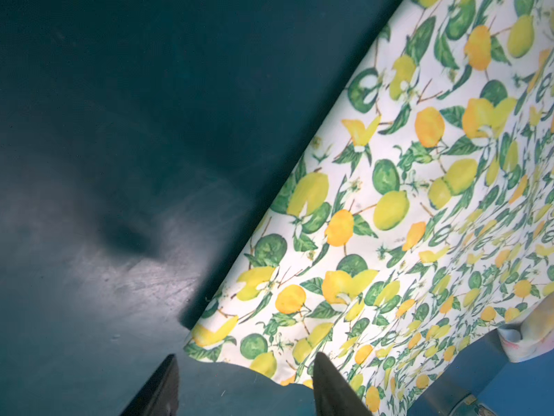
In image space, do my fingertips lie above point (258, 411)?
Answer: yes
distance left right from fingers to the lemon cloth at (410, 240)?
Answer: right by 0.122 m
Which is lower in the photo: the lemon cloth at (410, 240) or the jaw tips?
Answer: the jaw tips
